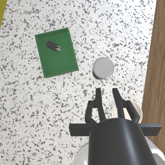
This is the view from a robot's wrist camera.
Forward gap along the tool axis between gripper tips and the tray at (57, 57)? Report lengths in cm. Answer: The tray at (57, 57) is 23.5 cm ahead.
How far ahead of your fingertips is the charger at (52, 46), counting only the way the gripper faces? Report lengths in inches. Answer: Roughly 9.1 in.
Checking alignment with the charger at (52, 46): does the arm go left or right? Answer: The answer is left.
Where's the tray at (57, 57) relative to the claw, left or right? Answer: It's left for the tray at (57, 57).
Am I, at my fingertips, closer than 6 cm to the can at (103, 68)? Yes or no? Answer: no
